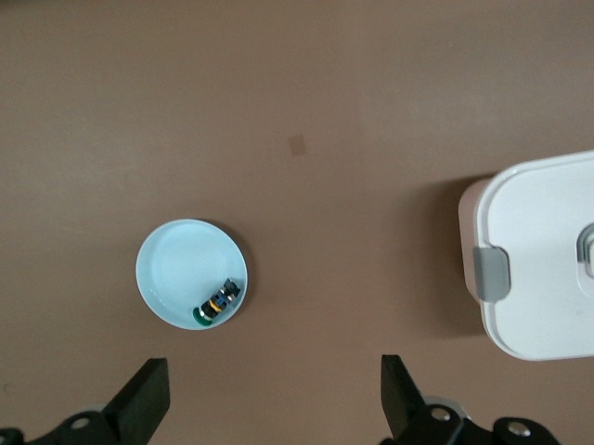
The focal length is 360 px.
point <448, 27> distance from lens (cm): 51.3
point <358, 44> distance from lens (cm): 52.6
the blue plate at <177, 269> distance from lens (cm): 59.7
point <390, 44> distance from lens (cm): 52.3
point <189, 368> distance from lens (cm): 62.7
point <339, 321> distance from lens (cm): 59.4
